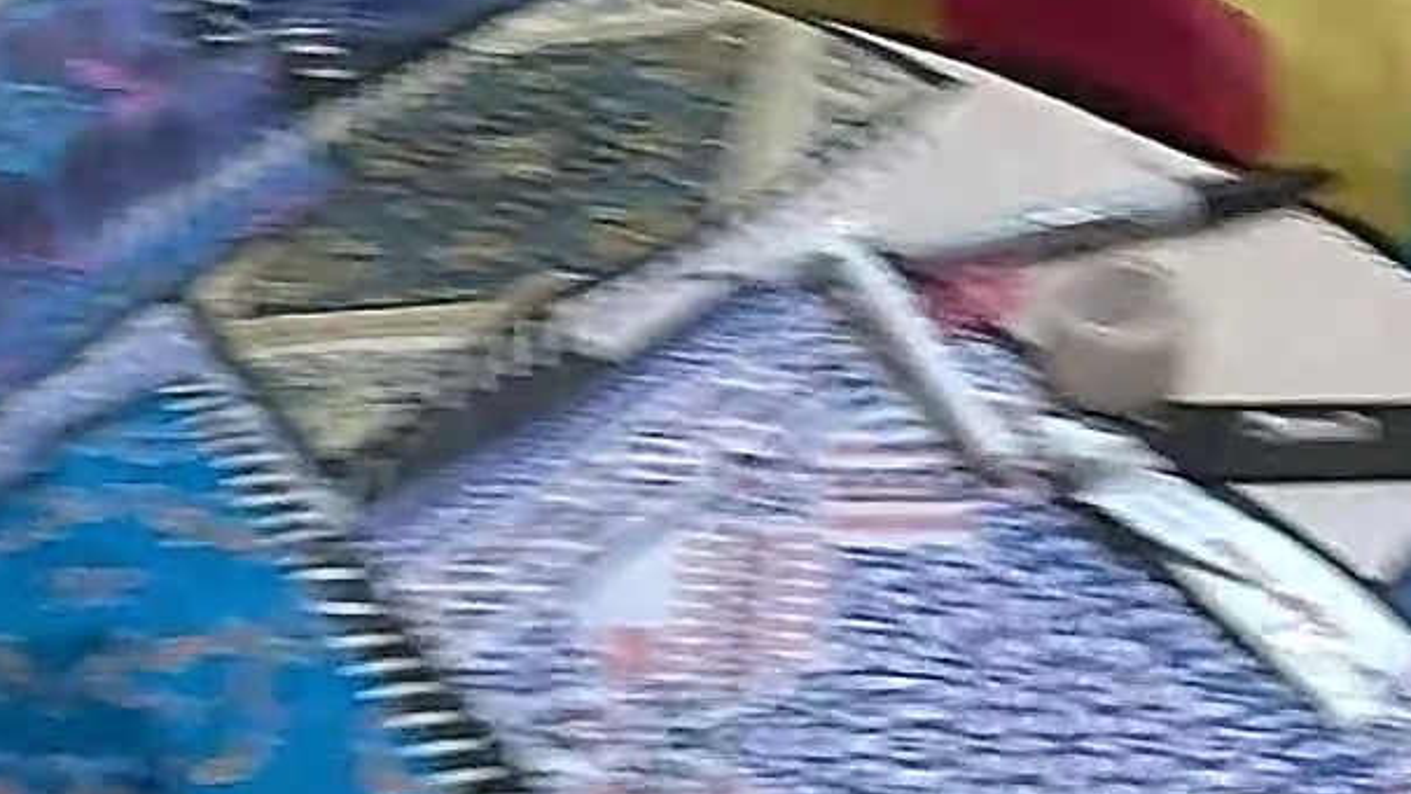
How wide does the hand have to open to take the tape roll?
3.8 cm
How much distance separates the camera from the black card located at (x=1215, y=435)?
35.2 cm
